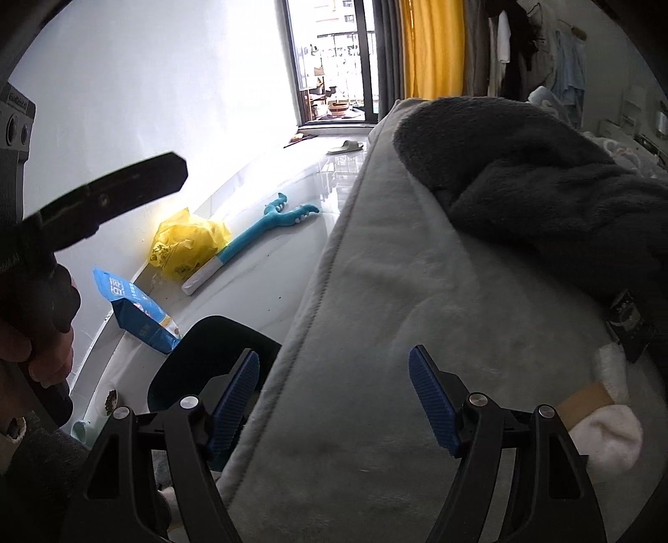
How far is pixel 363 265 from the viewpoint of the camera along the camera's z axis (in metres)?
0.228

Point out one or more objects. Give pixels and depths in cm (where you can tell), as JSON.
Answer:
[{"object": "small black packet", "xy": [630, 326]}, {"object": "dark bin", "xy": [196, 355], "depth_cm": 37.0}, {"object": "yellow plastic bag", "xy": [188, 247], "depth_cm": 83.3}, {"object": "blue pouch", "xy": [134, 309], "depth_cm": 51.7}, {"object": "bed", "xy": [396, 293], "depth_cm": 20.0}, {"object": "teal toy stick", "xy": [259, 228], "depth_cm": 100.8}]

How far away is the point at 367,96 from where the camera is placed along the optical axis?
5.644ft

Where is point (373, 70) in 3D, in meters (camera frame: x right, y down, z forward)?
(0.322, -1.700, 1.527)

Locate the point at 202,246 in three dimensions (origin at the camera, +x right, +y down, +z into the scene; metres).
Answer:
(-0.492, -0.133, 0.871)

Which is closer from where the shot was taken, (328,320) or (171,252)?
(328,320)

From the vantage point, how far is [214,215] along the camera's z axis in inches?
47.33

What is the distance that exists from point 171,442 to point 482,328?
19.6 centimetres

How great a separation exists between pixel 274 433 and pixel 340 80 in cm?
317.7

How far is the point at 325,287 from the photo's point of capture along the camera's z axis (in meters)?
0.227

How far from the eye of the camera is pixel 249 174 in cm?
146.0

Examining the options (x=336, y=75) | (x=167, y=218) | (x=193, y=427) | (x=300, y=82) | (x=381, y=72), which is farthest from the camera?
(x=336, y=75)

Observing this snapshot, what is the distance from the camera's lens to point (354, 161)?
146.2 cm

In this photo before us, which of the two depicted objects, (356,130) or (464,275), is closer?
(464,275)

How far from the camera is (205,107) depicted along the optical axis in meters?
0.946

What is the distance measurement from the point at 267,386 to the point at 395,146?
325mm

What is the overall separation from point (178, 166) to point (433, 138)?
25.9 cm

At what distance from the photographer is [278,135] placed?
170.0cm
